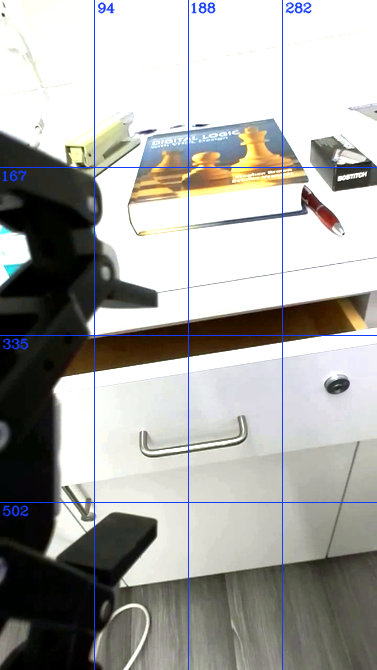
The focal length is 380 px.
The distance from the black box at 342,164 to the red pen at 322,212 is 90 millimetres.
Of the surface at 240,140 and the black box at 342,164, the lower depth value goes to the black box at 342,164.
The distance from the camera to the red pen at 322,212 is 400 millimetres.
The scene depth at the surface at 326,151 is 477 millimetres.
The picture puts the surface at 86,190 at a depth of 104 millimetres.
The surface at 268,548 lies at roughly 844 millimetres from the camera.
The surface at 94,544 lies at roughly 137 millimetres from the camera.
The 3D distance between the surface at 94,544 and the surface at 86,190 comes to 118 millimetres.
